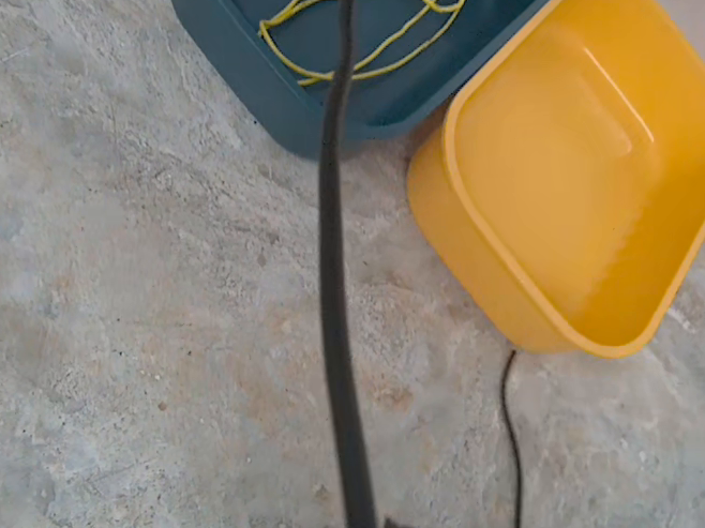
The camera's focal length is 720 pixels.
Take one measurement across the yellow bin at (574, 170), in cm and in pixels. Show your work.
True size: about 17.5 cm
Edge pixels: (481, 69), (685, 272)
Apparent size = sqrt((685 - 481)^2 + (272 - 69)^2) = 288 px
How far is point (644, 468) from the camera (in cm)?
44.6
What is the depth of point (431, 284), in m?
0.415
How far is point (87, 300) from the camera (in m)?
0.325
